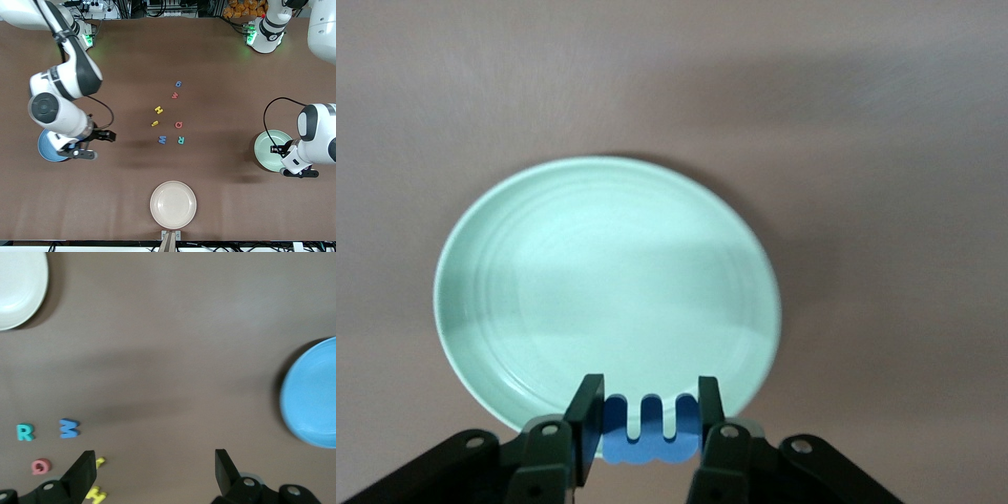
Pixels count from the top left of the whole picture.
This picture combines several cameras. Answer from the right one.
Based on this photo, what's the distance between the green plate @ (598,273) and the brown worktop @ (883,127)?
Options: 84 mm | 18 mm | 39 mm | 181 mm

181 mm

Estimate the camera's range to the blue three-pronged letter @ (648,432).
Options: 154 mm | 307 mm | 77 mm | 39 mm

154 mm

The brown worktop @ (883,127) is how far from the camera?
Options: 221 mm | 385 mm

221 mm

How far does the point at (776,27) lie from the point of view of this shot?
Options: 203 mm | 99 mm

203 mm

